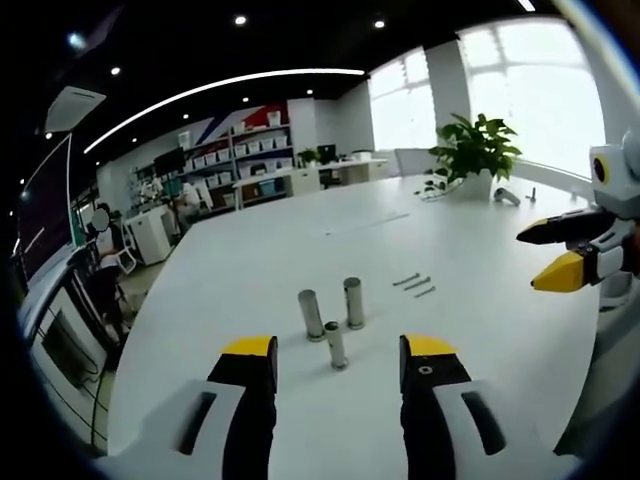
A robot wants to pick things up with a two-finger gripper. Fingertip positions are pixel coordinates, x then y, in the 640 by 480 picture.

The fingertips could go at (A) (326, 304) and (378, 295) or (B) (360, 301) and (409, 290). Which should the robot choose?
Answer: A

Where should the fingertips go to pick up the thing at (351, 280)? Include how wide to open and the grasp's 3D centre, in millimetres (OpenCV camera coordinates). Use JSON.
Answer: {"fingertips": [[336, 305], [371, 302]], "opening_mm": 40, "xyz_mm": [24, 67, 235]}

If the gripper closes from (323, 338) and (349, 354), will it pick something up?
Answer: Yes

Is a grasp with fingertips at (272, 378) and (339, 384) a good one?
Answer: No

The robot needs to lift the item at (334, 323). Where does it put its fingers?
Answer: [[317, 347], [354, 345]]

